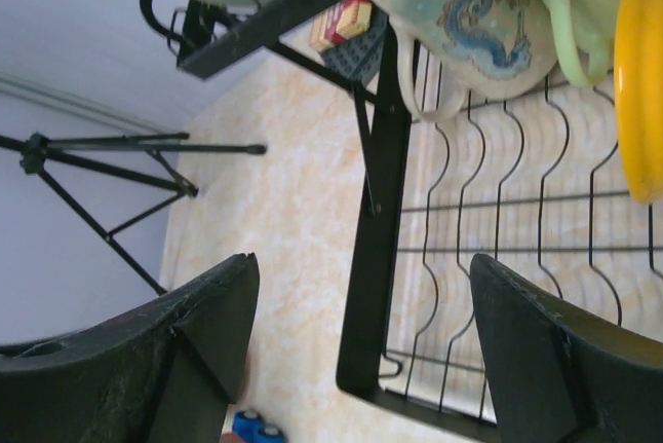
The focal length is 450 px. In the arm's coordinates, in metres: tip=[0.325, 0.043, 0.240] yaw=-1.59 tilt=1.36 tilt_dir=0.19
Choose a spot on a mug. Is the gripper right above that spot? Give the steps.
Mug: at (461, 3)
Spot straight below the gripper: (602, 324)
Gap right in the picture ≈ -0.001 m
Gap up in the picture ≈ 0.184 m
Picture right, in the arm's axes = (cos(yaw), sin(yaw)) = (cos(-1.59), sin(-1.59)) = (-0.019, -1.000)
Picture up, in the arm's axes = (-sin(yaw), cos(yaw)) = (1.000, -0.019)
Move = gap right × picture right + gap up × picture up = -0.001 × (-0.019, -1.000) + 0.184 × (1.000, -0.019) = (0.184, -0.002) m
Goal = tip + move = (0.325, 0.043) + (0.184, -0.002) = (0.509, 0.041) m
Length of the move = √(0.184² + (-0.002)²) = 0.184 m
Lined up (within 0.02 m)? 0.184 ≥ 0.02, so no
